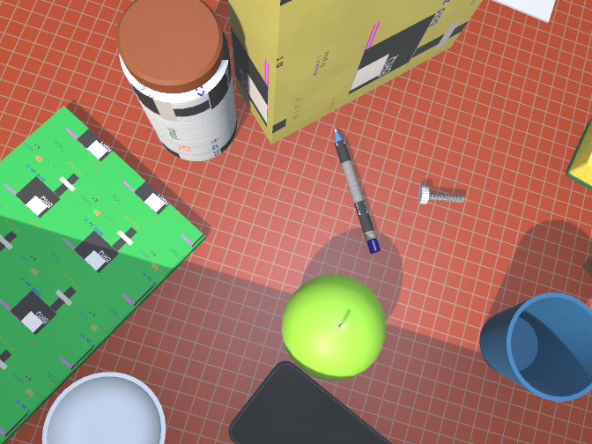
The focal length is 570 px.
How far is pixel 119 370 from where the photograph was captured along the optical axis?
1.397ft

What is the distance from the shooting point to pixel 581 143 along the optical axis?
0.476m

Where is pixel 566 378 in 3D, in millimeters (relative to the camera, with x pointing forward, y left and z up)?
(393, -190, -110)

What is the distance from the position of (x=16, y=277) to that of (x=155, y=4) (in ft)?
0.741

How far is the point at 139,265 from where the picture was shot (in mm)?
431

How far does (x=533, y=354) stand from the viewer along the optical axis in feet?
1.450

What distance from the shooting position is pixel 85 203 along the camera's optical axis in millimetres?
437

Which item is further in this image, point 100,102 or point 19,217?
point 100,102

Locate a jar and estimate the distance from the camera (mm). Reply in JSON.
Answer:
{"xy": [180, 74], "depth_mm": 318}

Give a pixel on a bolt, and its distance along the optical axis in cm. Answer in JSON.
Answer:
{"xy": [437, 196], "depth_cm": 45.5}

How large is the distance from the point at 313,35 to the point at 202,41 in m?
0.062

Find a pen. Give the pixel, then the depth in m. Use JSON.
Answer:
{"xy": [356, 194], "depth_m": 0.452}

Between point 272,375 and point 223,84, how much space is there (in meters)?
0.212

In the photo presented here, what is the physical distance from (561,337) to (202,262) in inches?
10.89

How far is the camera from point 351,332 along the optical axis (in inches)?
14.70

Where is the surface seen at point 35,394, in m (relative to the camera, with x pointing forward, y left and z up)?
(0.410, 0.181, -0.120)

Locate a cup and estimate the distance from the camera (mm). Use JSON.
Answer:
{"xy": [547, 346], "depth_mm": 432}

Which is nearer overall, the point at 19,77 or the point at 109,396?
the point at 109,396

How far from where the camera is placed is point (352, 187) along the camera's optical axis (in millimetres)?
453

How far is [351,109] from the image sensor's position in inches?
18.67
